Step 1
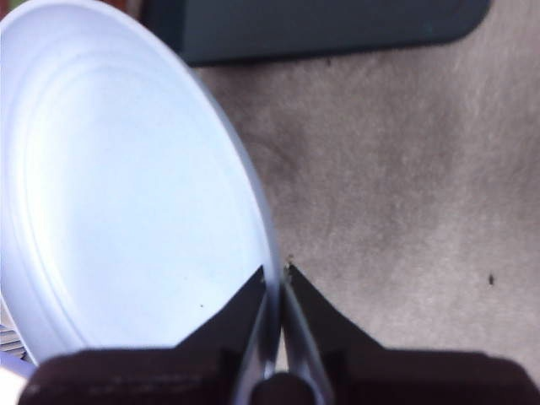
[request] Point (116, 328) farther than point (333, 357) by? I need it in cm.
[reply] 13.4 cm.
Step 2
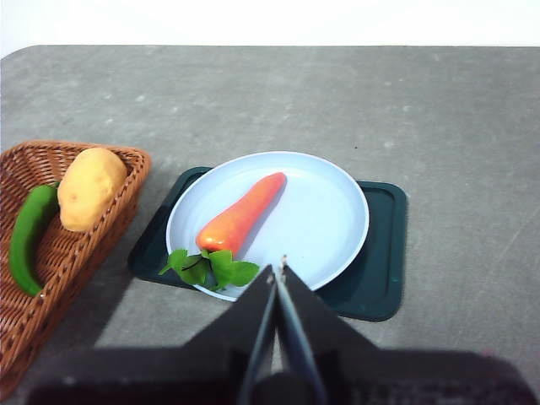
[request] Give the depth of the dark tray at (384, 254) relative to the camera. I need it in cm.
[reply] 36.1 cm.
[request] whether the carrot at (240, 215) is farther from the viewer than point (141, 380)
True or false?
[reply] True.
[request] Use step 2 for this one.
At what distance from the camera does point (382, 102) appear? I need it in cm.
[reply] 55.1 cm.
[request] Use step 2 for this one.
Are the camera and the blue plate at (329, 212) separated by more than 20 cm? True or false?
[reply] True.
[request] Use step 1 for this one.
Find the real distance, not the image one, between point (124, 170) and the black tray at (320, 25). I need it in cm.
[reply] 16.8 cm.
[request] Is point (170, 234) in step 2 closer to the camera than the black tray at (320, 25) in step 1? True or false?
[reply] False.
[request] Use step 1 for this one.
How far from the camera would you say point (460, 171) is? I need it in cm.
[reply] 22.0 cm.
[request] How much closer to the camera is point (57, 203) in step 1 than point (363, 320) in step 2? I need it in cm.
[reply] 11.7 cm.
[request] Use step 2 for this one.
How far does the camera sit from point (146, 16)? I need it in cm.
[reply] 75.6 cm.
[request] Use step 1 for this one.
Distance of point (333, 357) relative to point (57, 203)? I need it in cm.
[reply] 19.1 cm.
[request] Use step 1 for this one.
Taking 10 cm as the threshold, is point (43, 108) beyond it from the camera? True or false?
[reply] True.
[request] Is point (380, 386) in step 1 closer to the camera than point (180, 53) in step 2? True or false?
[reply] True.
